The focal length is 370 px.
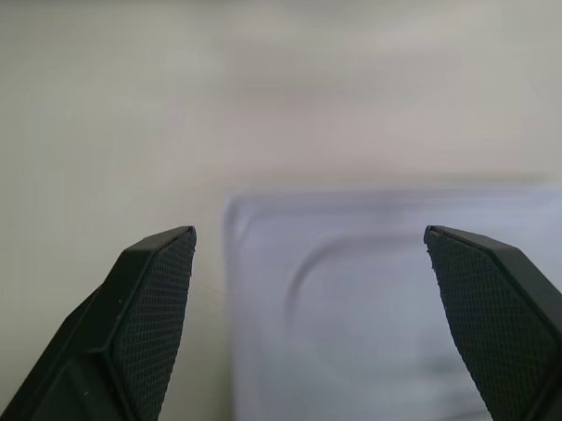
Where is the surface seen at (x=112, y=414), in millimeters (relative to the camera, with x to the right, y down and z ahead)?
(-28, 34, 60)

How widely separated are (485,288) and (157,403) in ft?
0.226

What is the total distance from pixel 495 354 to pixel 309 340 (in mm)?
75

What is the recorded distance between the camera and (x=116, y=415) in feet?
0.198

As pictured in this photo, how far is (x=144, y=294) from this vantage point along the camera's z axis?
0.066 metres

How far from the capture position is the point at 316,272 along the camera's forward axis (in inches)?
5.91

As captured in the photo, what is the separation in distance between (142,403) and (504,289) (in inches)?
2.73

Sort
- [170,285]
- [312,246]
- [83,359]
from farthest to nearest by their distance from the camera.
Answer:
[312,246] > [170,285] > [83,359]

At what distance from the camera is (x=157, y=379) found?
0.229 feet

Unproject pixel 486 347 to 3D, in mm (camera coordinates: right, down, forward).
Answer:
(41, 27, 72)

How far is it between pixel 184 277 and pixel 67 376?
0.037 metres

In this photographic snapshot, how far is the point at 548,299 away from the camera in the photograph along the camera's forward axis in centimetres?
6.2

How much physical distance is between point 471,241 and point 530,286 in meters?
0.018

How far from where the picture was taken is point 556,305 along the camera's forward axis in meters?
0.061

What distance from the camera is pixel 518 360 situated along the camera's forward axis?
63 millimetres

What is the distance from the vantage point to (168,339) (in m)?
0.075

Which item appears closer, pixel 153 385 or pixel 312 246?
pixel 153 385

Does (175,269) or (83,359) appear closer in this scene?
(83,359)

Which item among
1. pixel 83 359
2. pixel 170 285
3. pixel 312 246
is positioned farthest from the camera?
pixel 312 246

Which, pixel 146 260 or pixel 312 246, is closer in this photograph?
pixel 146 260

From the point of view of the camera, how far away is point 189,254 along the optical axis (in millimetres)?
95

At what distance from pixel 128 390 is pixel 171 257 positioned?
0.094 ft

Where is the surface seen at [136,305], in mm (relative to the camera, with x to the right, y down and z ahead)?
(-25, 17, 63)
